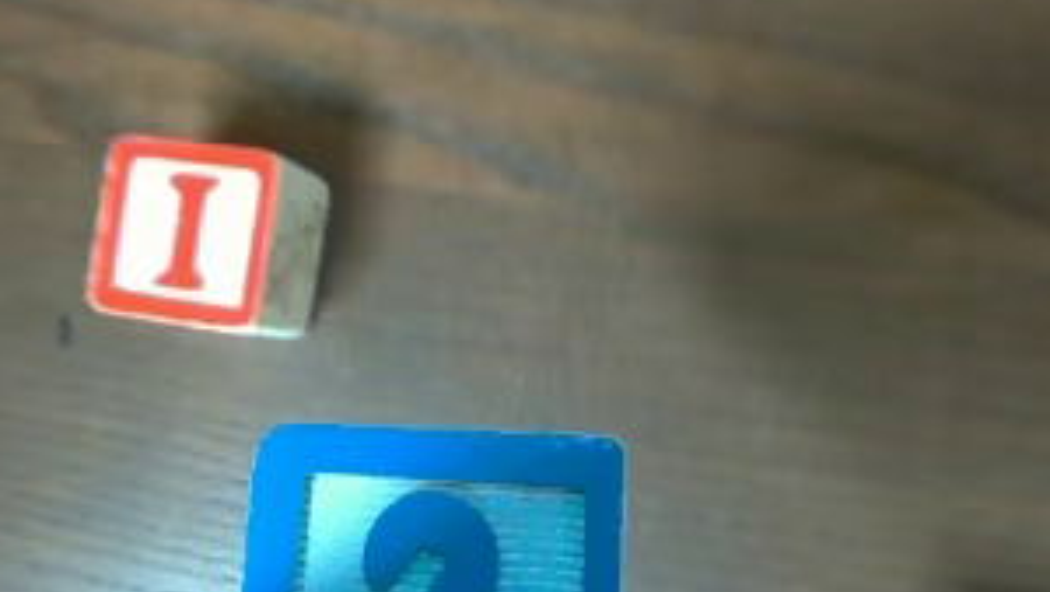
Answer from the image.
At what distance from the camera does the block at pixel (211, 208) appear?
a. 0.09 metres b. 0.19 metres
b
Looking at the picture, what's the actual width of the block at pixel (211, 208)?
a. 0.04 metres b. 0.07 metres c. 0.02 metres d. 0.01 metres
a
